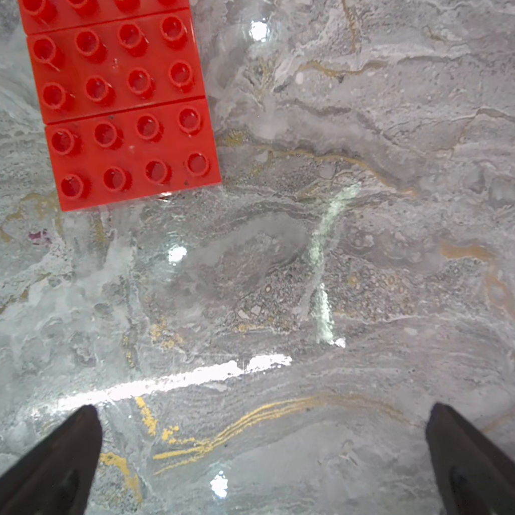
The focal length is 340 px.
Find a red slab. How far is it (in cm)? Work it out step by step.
Position in the image: (145, 152)
Opposite edges: (53, 168), (213, 139)
Size in the image = √((213 - 53)² + (168 - 139)²) = 163 px
Real size ≈ 6.3 cm
Distance = focal length × real size / size in the image = 340 × 6.3 / 163 = 13.1 cm
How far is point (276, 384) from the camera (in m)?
0.181
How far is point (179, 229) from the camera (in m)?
0.174
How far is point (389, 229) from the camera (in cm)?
18.1
